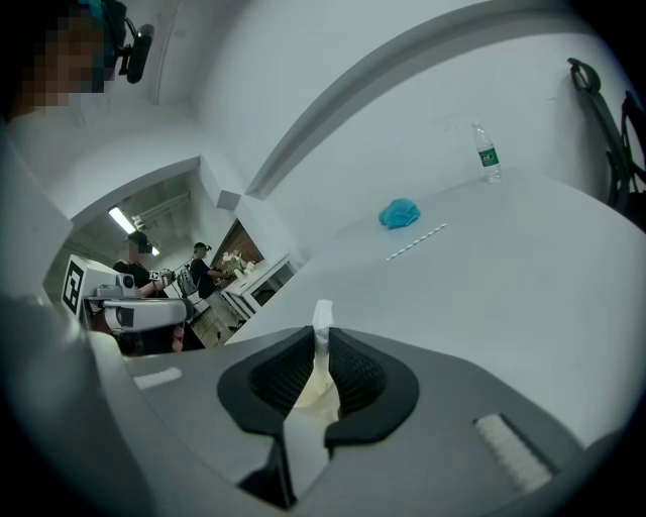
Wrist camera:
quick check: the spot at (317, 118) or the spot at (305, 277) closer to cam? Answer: the spot at (305, 277)
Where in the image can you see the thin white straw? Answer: (412, 244)
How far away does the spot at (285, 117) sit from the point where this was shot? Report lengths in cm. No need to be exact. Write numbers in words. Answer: seventy-six centimetres
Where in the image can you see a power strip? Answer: no power strip in view
